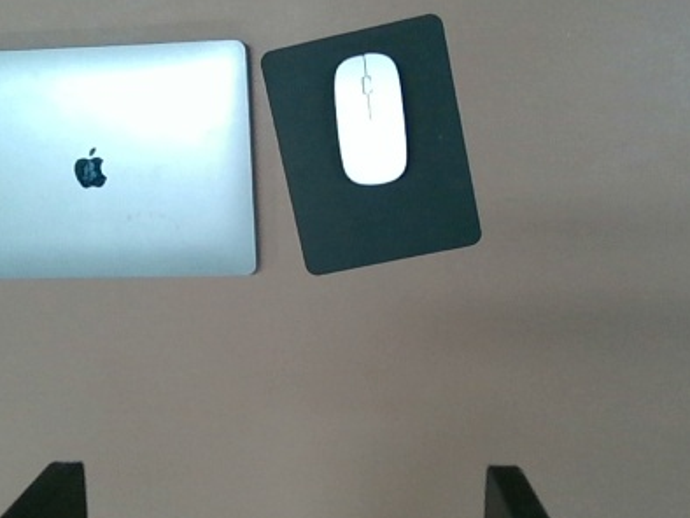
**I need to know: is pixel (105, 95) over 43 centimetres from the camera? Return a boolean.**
true

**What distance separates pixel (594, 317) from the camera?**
63.4 centimetres

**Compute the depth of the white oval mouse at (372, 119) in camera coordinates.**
58.2 centimetres

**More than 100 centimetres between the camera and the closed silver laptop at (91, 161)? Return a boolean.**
false

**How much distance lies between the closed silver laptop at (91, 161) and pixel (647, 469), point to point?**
60.0 centimetres

